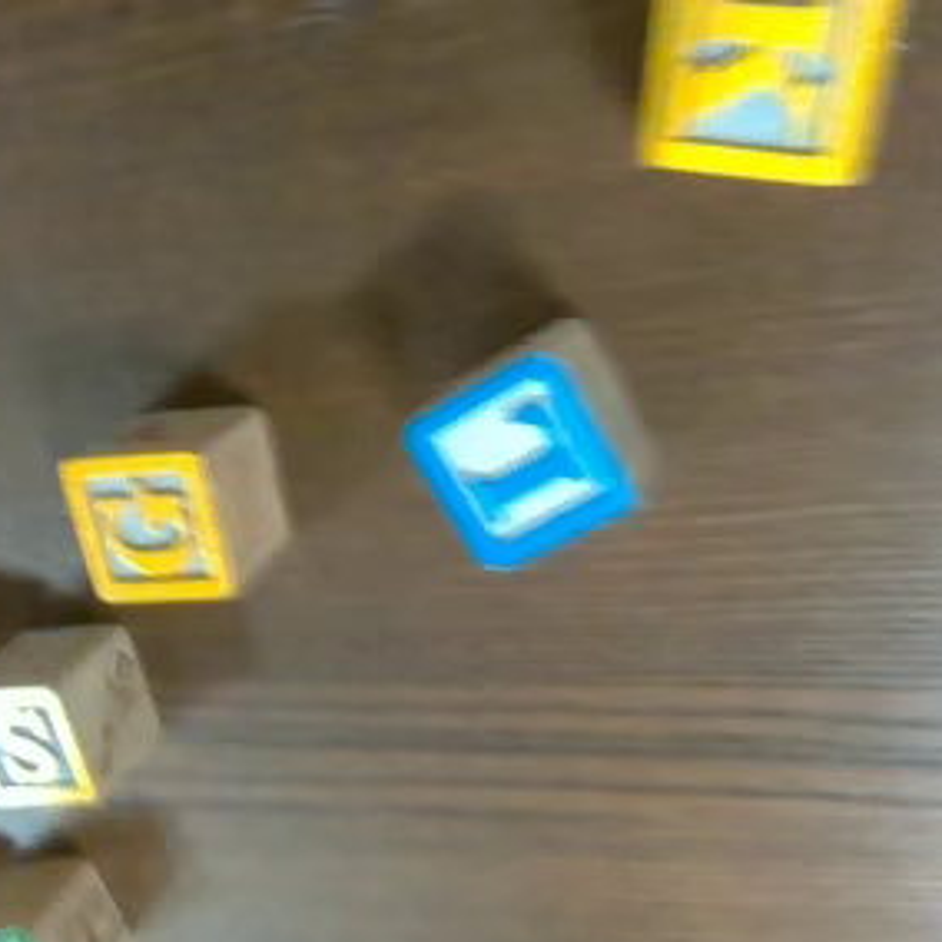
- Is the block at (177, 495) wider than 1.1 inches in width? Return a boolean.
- true
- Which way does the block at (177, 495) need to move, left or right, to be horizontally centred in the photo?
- right
